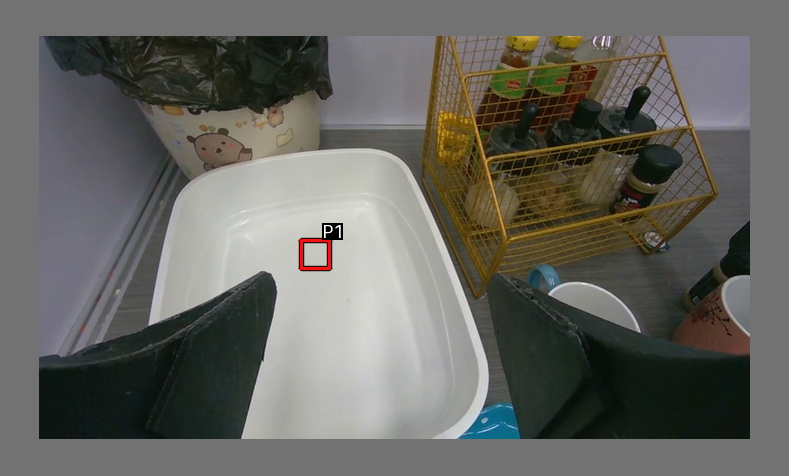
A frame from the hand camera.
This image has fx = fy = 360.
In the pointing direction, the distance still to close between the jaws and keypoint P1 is 0.195 meters.
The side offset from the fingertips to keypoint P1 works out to 0.094 meters to the left.
